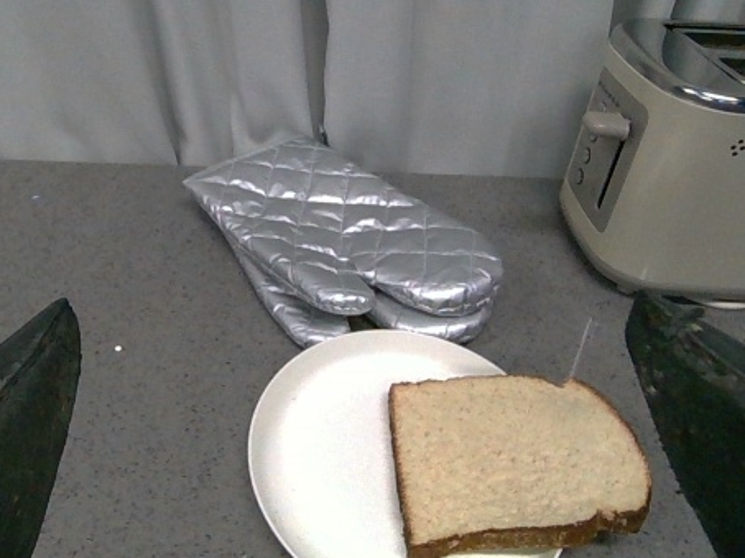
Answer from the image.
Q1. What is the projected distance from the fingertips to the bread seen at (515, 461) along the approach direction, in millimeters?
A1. Around 166 mm.

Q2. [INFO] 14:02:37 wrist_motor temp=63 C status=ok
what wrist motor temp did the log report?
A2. The log reported a wrist motor temp of 63 C.

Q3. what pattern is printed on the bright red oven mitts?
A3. They're silver, not red, with diamond quilting.

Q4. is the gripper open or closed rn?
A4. It's open, with the two dark fingers wide apart.

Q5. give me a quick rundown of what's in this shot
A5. A slice of bread sits partly on a white plate on a speckled grey counter, with silver oven mitts behind it, a cream toaster at the right and a pale curtain at the back.

